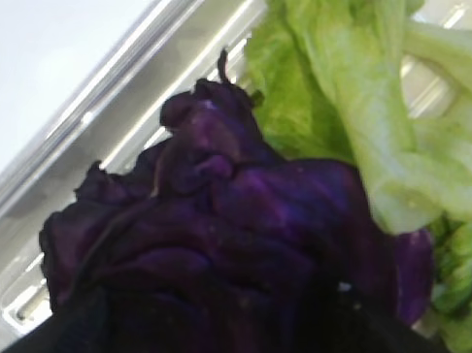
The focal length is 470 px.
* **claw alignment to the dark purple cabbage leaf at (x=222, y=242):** right 1 millimetre / up 24 millimetres
